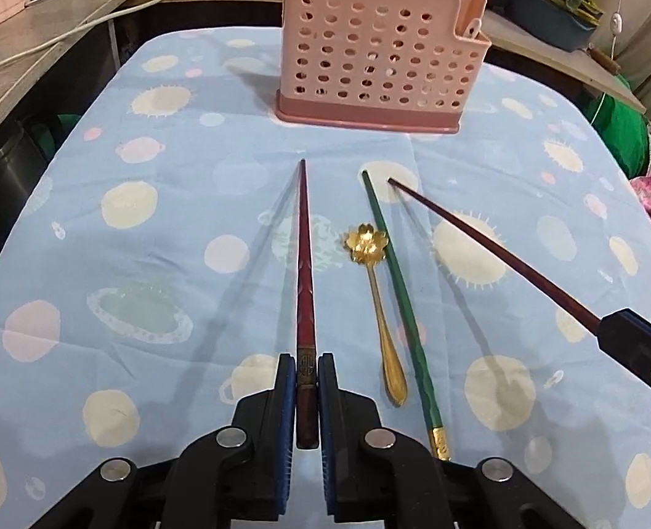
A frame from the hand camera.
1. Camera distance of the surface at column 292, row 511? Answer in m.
Approximately 0.162 m.
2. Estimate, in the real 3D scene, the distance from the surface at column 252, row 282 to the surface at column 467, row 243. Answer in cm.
They're about 16.1 cm apart.
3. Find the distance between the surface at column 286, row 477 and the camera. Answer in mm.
I'd say 73 mm.
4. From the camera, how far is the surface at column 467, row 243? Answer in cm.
Approximately 27.4 cm.
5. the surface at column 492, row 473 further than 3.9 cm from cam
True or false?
true
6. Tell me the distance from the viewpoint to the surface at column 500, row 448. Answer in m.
Estimated at 0.191 m.
